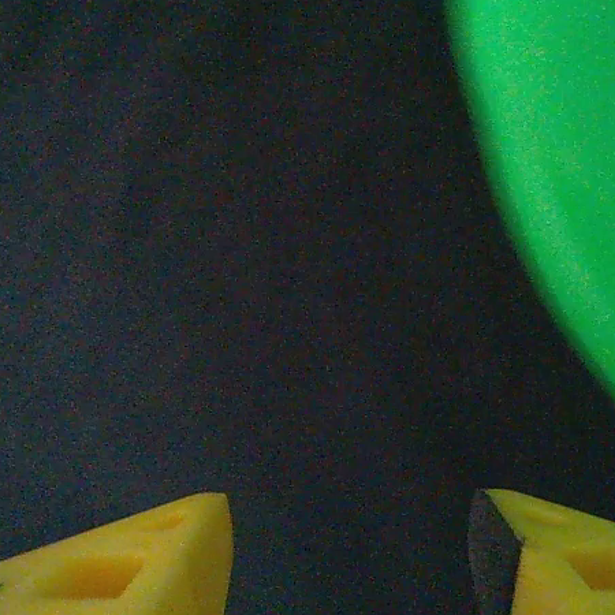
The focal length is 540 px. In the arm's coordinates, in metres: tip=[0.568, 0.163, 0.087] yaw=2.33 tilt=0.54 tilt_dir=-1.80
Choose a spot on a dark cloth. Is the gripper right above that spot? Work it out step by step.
Dark cloth: pixel (216, 264)
Spot straight below the gripper: (420, 436)
Offset right in the picture ≈ -0.065 m
Offset up in the picture ≈ 0.052 m
Picture right, in the arm's axes = (cos(yaw), sin(yaw)) = (cos(2.33), sin(2.33)) = (-0.688, 0.725)
Picture up, in the arm's axes = (-sin(yaw), cos(yaw)) = (-0.725, -0.688)
Move = offset right × picture right + offset up × picture up = -0.065 × (-0.688, 0.725) + 0.052 × (-0.725, -0.688) = (0.007, -0.083) m
Target = tip + move = (0.568, 0.163) + (0.007, -0.083) = (0.575, 0.080) m
Length of the move = √(0.007² + (-0.083)²) = 0.083 m
Lined up (within 0.02 m)? 0.083 ≥ 0.02, so no
